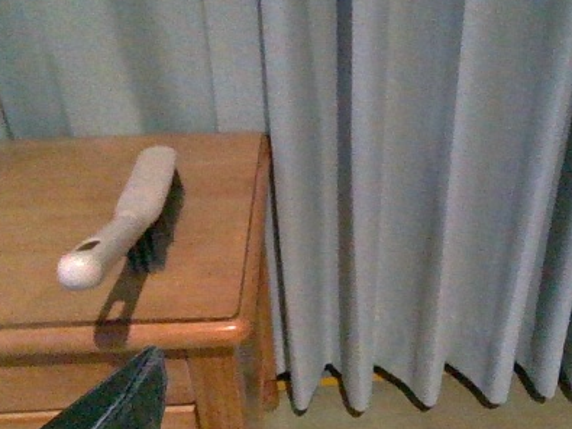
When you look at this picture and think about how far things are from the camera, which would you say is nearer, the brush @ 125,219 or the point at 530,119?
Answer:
The brush @ 125,219.
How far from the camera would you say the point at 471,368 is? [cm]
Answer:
Approximately 104.4 centimeters.
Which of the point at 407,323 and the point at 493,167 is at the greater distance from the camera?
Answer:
The point at 407,323.
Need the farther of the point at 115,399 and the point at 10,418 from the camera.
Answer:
The point at 10,418.
